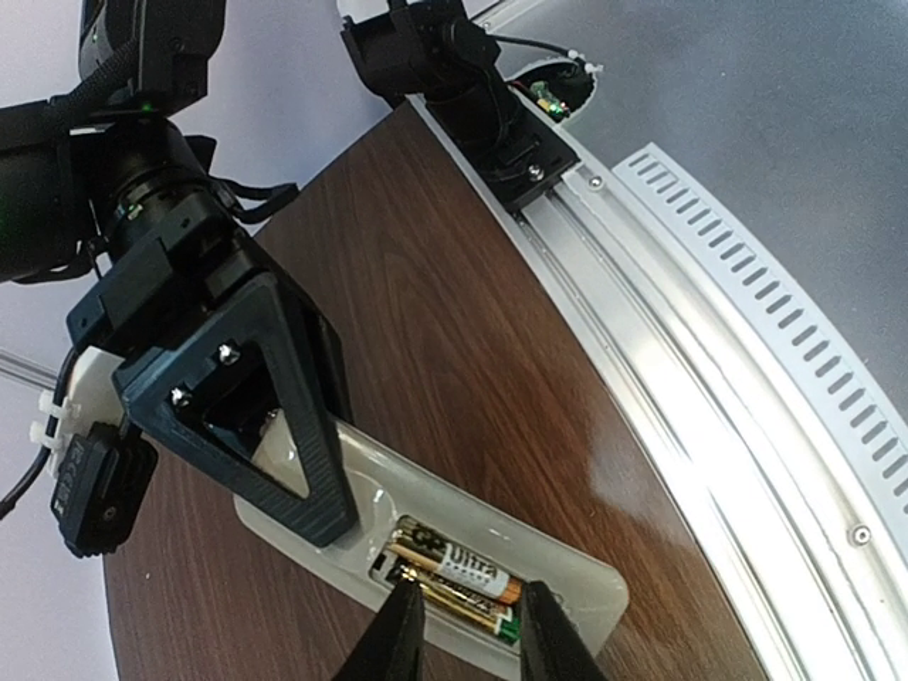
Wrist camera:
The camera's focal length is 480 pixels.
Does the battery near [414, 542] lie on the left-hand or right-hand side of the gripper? Left, as far as I can tell.
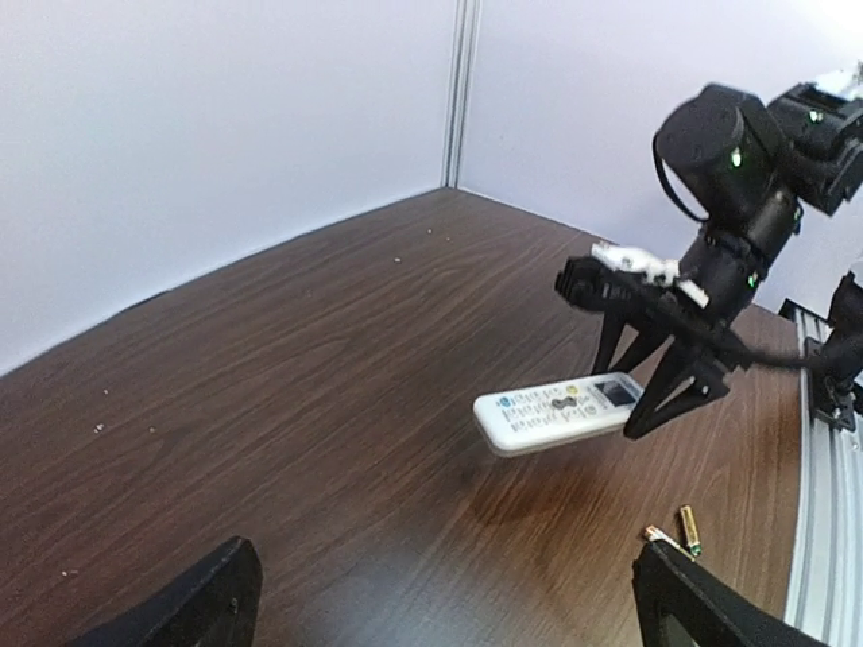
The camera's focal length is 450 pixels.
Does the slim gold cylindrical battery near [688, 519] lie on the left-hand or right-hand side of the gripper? Right, as far as I can tell.
